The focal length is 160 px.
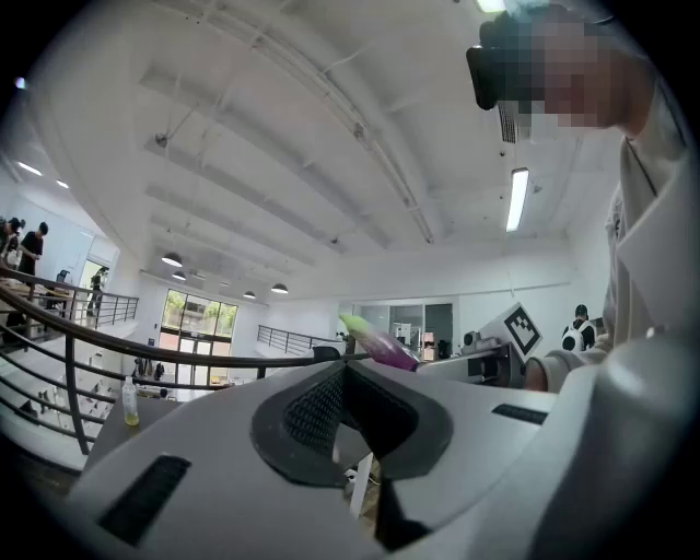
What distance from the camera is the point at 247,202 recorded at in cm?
358.2

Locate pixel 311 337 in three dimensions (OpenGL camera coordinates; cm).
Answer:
(-131.1, -223.4, -566.5)

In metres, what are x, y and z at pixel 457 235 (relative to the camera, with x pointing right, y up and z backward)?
(2.624, 0.961, -3.409)

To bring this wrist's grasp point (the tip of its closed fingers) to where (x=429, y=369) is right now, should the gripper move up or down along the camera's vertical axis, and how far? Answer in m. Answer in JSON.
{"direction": "down", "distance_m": 0.049}

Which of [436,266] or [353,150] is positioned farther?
[436,266]

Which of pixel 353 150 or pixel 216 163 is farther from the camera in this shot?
pixel 216 163

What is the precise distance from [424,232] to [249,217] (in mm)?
4618

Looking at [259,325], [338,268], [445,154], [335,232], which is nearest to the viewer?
[445,154]

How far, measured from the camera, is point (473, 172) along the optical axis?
196.5 cm

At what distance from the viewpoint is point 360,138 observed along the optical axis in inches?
68.37

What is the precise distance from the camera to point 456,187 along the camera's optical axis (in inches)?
91.47

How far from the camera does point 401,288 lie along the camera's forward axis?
13.020 feet

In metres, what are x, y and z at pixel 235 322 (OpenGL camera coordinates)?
(-5.334, -2.210, -6.809)

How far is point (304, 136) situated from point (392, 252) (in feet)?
11.349

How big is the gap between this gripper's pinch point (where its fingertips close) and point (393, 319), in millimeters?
5898

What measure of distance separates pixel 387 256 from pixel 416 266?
36.04 inches

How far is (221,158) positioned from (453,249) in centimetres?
535.9

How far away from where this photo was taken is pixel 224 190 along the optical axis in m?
3.141

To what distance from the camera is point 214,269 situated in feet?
20.384

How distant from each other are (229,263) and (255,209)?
3.822m

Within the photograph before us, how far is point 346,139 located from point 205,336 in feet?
29.466

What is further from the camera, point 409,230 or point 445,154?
point 409,230

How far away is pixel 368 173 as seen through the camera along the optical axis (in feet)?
8.409

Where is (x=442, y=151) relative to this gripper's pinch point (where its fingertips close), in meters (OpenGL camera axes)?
(1.359, 1.848, -1.711)

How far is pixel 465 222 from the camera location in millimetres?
3007

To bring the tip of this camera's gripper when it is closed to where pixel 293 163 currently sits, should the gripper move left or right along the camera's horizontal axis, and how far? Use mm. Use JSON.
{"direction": "left", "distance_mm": 923}

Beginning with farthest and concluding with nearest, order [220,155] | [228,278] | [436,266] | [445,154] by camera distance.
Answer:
[228,278], [436,266], [220,155], [445,154]
